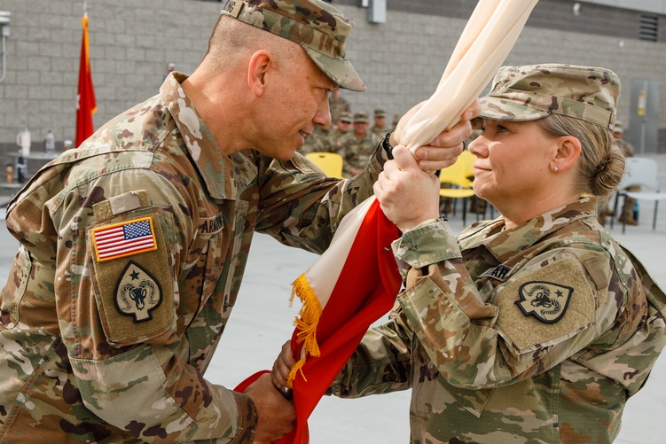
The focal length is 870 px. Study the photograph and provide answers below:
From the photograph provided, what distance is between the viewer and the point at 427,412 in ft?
6.45

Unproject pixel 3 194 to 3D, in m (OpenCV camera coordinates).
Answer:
(-4.63, -0.39, 12.36)

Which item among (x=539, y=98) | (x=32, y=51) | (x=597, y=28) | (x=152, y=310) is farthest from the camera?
(x=597, y=28)

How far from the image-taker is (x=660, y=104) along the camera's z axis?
25.8 m

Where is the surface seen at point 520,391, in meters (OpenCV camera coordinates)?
(0.39, 0.36, 1.83)

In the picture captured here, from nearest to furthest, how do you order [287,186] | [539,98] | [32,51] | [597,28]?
[539,98], [287,186], [32,51], [597,28]

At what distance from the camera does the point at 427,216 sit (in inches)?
70.2

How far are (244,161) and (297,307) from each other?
180 inches

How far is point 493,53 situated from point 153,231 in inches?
31.2

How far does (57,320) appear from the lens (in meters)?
1.76

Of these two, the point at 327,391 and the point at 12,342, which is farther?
the point at 327,391

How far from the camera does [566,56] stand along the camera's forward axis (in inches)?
874

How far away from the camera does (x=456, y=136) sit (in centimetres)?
189

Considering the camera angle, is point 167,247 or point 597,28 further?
point 597,28

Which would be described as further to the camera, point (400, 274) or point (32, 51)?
point (32, 51)

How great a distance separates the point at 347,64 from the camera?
1.92m

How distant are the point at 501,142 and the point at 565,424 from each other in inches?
24.8

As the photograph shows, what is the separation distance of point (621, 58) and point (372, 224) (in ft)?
78.6

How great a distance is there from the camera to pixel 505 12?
1.80 m

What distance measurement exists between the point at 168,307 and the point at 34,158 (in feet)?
32.0

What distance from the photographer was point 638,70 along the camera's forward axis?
24878mm

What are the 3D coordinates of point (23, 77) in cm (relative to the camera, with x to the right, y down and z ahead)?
(-436, -204, 1241)

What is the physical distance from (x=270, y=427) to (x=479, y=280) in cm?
57
